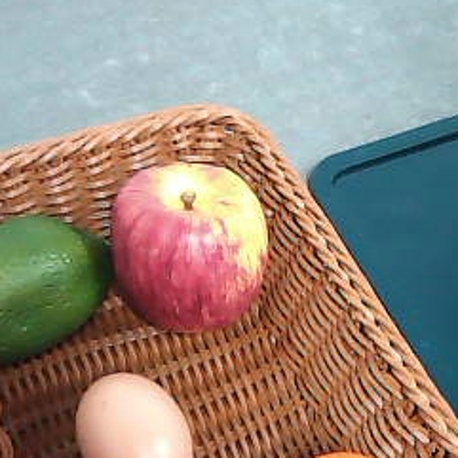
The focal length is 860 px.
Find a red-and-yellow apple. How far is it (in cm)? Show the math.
Position in the image: (189, 225)
Edge pixels: (189, 164), (189, 331)
Span in pixels = 331 - 164 = 167 px
Real span ≈ 7.6 cm
Distance from the camera = focal length · real span / span in pixels = 860 · 7.6 / 167 = 39.1 cm
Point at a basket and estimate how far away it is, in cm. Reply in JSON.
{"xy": [314, 373], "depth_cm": 39.9}
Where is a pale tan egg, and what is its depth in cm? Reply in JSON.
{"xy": [133, 430], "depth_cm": 34.5}
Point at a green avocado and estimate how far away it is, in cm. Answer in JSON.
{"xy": [23, 282], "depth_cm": 36.4}
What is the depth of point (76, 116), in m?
0.50
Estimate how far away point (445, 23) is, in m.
0.58
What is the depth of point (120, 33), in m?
0.54
